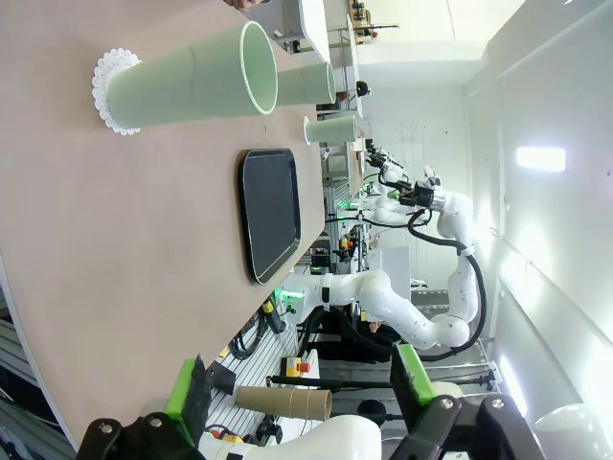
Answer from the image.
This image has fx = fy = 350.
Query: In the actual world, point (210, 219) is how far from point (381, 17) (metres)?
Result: about 4.10 metres
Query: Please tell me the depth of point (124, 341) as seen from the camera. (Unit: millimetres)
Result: about 320 millimetres
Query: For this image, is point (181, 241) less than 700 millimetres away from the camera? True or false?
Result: true
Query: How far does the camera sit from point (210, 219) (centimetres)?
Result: about 50 centimetres
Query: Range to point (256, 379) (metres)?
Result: about 1.00 metres
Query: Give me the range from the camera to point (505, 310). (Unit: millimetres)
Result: about 3656 millimetres
